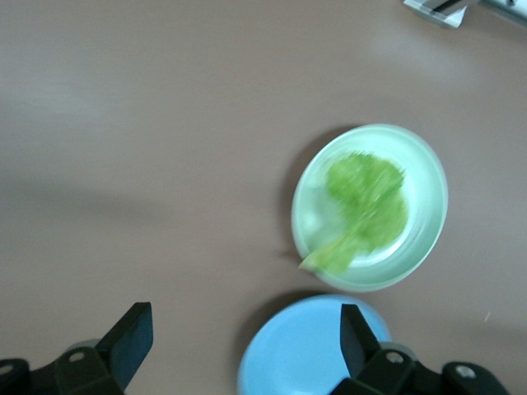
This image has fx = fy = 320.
Is the blue plate at (293, 357) positioned less than 50 centimeters from the arm's fingertips? Return a boolean.
true
Report the green plate at (317, 222)'s offset above or below the gripper's aim line in the gripper's frame.
You need 1.8 centimeters up.
Left of the end effector or right of it, where's the green plate at (317, 222)?
Confirmed: right.
